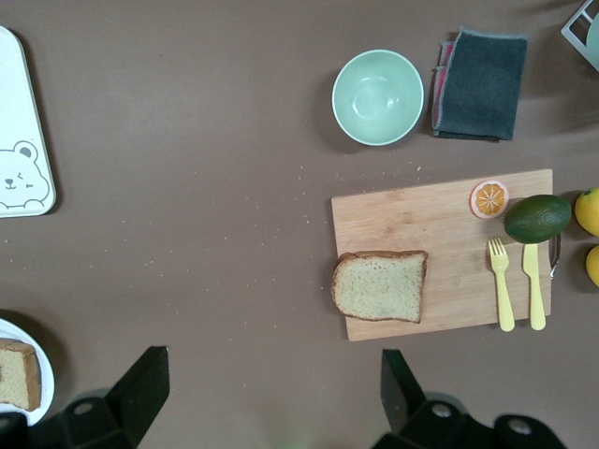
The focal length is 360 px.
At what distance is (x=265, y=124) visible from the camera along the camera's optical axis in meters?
0.533

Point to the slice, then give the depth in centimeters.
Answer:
(380, 285), 55.3 centimeters

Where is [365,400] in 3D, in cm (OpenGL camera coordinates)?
(11.2, -30.8, -63.4)

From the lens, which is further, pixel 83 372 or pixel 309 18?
pixel 83 372

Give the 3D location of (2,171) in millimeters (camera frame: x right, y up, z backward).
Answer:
(-458, 83, -549)

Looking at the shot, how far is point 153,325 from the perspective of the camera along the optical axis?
60.7 centimetres

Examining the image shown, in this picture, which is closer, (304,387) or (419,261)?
(419,261)

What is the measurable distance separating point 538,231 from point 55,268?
73.6cm

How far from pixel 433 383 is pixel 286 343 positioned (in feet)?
0.871

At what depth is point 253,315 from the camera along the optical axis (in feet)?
1.971

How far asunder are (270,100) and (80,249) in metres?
0.385

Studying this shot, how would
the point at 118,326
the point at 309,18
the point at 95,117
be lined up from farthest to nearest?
the point at 118,326, the point at 95,117, the point at 309,18

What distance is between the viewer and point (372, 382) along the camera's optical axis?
2.054ft

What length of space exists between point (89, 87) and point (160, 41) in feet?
0.412

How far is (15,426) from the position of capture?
97mm

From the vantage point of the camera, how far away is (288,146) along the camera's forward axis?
0.540 meters

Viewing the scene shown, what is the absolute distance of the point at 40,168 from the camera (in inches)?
21.53

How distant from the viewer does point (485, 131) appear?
0.506 metres
